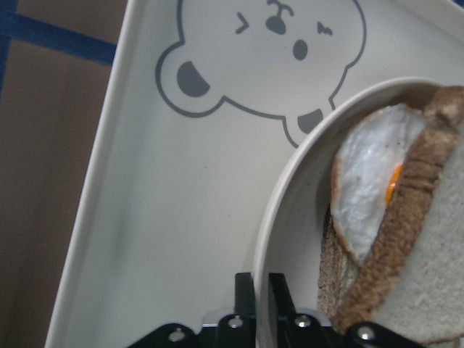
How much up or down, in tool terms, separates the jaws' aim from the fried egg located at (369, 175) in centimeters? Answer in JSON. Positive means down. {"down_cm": -5.8}
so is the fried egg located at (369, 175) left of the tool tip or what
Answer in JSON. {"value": false}
